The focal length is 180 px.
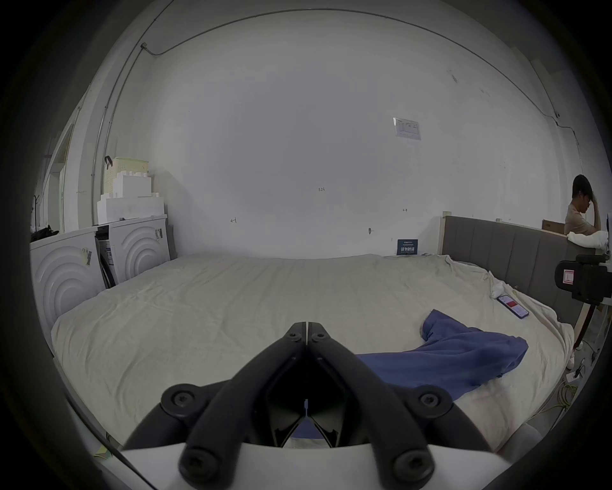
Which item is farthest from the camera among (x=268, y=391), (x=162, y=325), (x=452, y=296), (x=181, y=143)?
(x=181, y=143)

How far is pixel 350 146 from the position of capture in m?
1.103

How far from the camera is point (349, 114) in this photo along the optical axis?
105.0 centimetres

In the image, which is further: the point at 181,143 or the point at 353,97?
the point at 181,143

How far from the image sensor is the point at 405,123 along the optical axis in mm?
1027

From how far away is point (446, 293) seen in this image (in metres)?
0.572

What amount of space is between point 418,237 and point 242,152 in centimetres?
144.2

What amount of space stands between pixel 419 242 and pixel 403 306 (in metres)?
0.871

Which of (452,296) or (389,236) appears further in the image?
(389,236)

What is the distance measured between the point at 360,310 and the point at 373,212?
82.7 cm

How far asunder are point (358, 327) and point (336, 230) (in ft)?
2.739

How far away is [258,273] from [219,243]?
0.609 m

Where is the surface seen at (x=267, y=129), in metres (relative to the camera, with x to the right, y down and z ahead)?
(-0.280, -0.837, 1.106)

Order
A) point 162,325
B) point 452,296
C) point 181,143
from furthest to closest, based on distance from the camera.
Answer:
point 181,143
point 452,296
point 162,325

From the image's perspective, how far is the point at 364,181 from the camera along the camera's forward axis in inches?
45.21

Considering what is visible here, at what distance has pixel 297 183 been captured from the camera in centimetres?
117.8

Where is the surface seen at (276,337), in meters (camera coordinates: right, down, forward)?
(-0.078, 0.239, 0.428)

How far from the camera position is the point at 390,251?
4.036 feet

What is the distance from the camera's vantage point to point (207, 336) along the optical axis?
0.402 meters

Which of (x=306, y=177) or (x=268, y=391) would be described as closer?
(x=268, y=391)

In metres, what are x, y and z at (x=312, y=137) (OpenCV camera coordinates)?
(0.043, -0.745, 1.106)

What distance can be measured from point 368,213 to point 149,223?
1.576 m

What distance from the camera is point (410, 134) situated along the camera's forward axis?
41.09 inches
